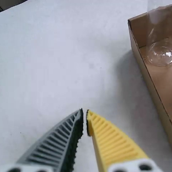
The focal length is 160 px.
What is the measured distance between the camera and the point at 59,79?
9.37 inches

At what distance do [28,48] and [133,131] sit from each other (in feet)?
0.68

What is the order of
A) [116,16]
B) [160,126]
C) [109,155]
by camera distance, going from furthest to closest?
1. [116,16]
2. [160,126]
3. [109,155]

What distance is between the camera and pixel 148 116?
190 mm

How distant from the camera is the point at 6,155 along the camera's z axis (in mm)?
206

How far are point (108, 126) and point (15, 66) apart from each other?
0.671 ft

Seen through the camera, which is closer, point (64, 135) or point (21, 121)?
point (64, 135)

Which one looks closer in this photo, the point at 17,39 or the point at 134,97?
the point at 134,97

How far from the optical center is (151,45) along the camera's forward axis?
7.98 inches

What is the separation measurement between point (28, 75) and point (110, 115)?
139 mm

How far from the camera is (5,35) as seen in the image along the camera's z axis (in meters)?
0.30

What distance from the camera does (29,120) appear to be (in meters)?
0.22

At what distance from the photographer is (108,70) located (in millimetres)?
225

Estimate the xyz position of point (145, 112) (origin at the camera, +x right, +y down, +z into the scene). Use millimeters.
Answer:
(70, 31, 193)

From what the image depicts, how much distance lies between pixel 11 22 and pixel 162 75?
10.95 inches

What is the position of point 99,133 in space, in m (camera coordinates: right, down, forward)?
(0.009, 0.031, 0.108)

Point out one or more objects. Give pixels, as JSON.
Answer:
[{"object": "box wall", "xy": [155, 97]}]

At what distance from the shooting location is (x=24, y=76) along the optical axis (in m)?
0.25
